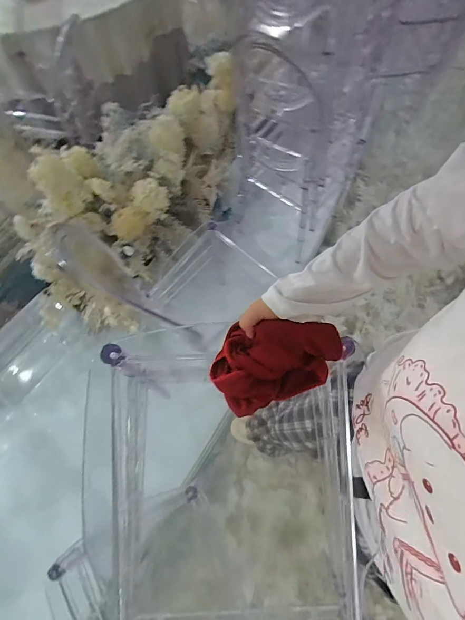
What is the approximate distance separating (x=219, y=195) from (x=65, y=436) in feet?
4.244

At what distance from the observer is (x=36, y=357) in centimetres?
175.8

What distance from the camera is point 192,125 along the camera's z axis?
1478 mm

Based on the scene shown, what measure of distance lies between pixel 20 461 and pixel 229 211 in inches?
57.15

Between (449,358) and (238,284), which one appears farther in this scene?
(238,284)

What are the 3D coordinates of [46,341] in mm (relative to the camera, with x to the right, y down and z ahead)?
(-1026, 176, 1763)

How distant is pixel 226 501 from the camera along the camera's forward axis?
1.234m

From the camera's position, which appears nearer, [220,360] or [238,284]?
[220,360]

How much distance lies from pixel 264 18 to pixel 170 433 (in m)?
1.364

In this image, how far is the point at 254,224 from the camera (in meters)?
1.703

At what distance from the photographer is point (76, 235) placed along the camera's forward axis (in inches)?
50.34

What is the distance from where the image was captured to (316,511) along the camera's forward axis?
1.139 m

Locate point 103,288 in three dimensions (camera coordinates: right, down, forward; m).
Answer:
(-0.552, -0.094, 1.371)

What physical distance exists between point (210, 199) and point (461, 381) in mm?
1533

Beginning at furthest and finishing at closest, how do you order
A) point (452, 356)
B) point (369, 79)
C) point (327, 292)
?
point (369, 79) → point (327, 292) → point (452, 356)

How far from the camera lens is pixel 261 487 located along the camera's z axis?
4.038ft

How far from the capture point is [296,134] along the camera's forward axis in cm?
115.4

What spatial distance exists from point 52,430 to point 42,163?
3.490 ft

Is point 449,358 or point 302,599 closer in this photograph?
point 449,358

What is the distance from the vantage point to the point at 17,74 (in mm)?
1682

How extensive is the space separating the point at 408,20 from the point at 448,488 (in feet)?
5.820

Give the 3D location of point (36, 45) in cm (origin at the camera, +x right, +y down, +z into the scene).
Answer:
(-96.7, -130.6, 158.2)

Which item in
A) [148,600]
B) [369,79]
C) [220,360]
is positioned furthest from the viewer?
[369,79]
